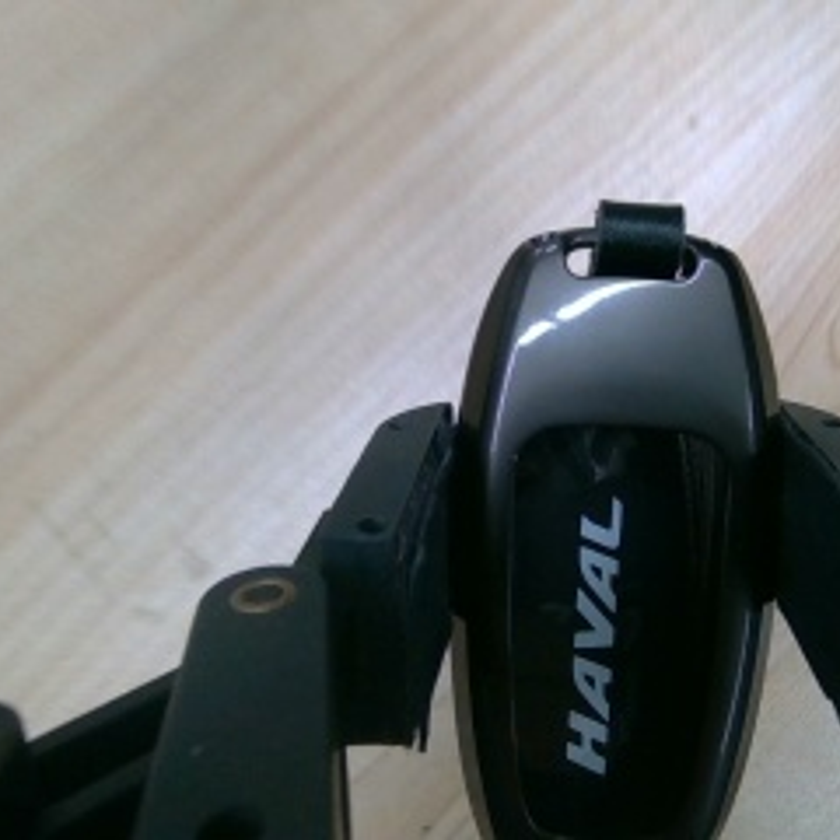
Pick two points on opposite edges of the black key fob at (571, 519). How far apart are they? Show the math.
Actual size ≈ 3.7 cm
Opposite edges: (456, 516), (753, 526)
Size in pixels = √((753 - 456)² + (526 - 516)²) = 297 px
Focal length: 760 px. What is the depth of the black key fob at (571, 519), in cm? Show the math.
Distance = focal length · actual size / size in pixels = 760 · 3.7 / 297 = 9.5 cm
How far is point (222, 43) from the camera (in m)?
0.19
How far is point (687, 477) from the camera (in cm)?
9.3
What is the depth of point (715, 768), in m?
0.10
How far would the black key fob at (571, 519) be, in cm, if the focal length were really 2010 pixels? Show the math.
Distance = focal length · actual size / size in pixels = 2010 · 3.7 / 297 = 25.0 cm
